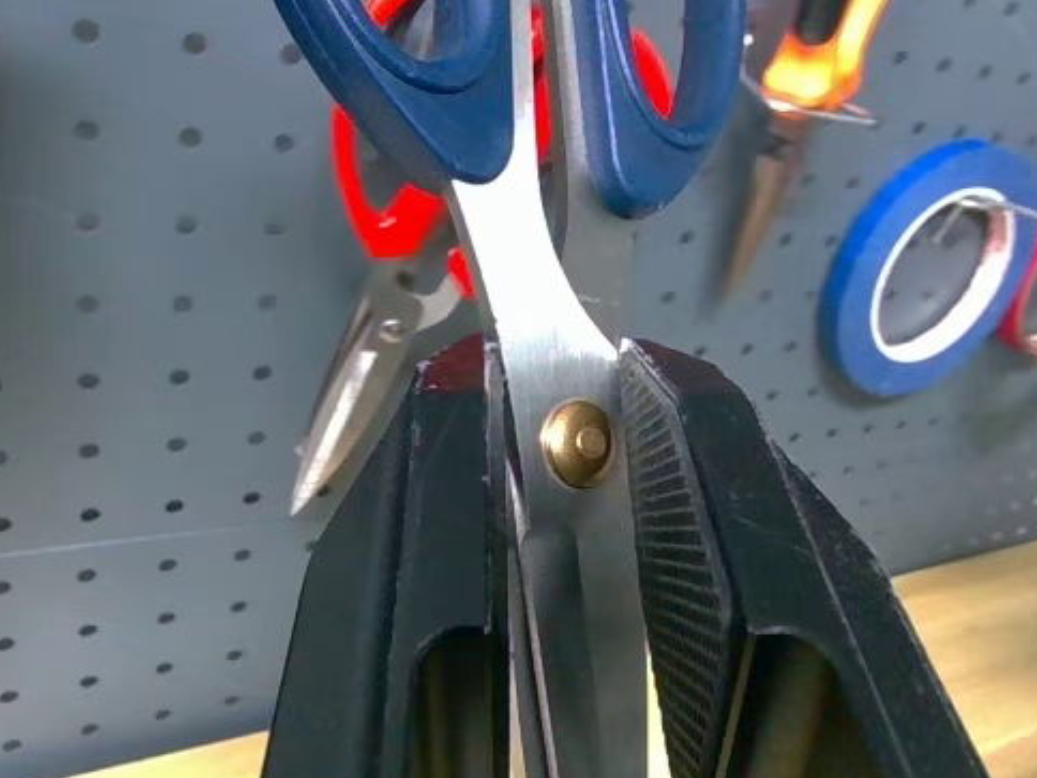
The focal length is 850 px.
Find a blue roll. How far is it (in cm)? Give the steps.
Location: (960, 172)
Edges: (859, 384), (1000, 149)
Span in the image = sqrt((1000 - 859)^2 + (384 - 149)^2) = 274 px
Physical span: about 11.0 cm
Depth = focal length * physical span / span in the image = 850 * 11.0 / 274 = 34.1 cm
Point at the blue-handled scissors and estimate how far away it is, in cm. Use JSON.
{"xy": [451, 114], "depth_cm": 9.6}
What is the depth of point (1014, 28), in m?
0.322
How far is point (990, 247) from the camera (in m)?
0.361
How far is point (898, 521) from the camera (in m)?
0.455
